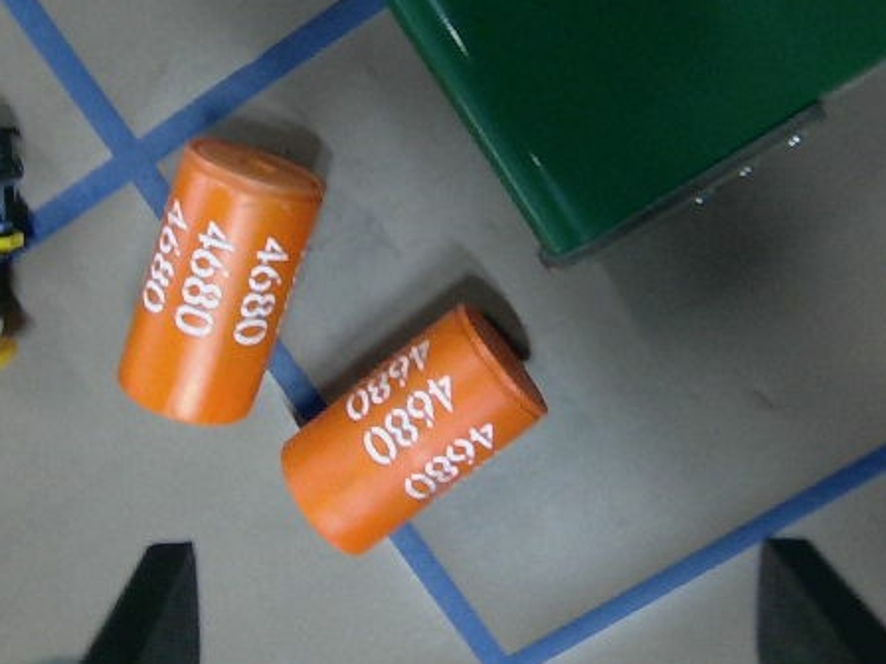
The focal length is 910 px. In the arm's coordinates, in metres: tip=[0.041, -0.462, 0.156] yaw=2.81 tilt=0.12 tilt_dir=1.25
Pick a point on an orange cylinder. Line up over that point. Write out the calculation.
Orange cylinder: at (240, 216)
Where the gripper would land: (445, 278)
Gap right in the image ≈ -0.061 m
Gap up in the image ≈ 0.034 m
Image right, in the arm's axes = (cos(yaw), sin(yaw)) = (cos(2.81), sin(2.81)) = (-0.946, 0.326)
Image up, in the arm's axes = (-sin(yaw), cos(yaw)) = (-0.326, -0.946)
Move = gap right × image right + gap up × image up = -0.061 × (-0.946, 0.326) + 0.034 × (-0.326, -0.946) = (0.047, -0.052) m
Target = tip + move = (0.041, -0.462) + (0.047, -0.052) = (0.088, -0.514) m
Distance to move = √(0.047² + (-0.052)²) = 0.070 m
Lined up to begin with (within 0.02 m)? 0.070 ≥ 0.02, so no
